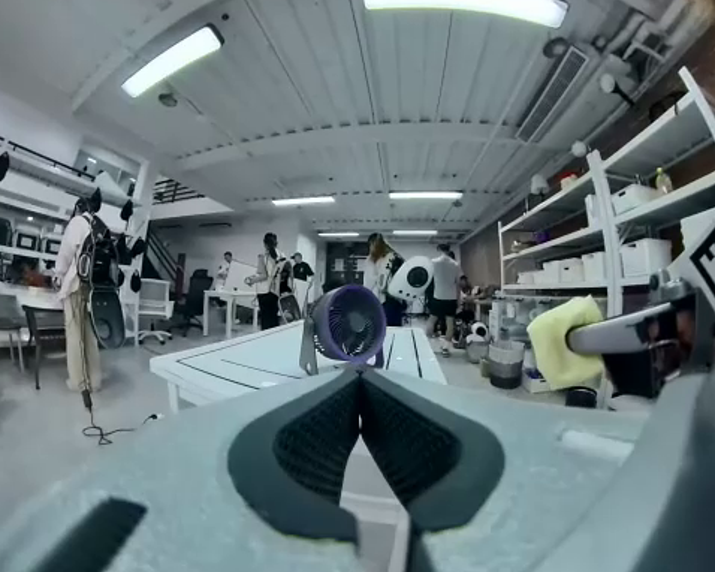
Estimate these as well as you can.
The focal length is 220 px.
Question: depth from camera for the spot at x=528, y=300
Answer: about 7.4 ft

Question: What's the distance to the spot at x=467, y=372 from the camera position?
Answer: about 8.6 ft

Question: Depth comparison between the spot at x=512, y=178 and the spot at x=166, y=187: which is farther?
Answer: the spot at x=166, y=187

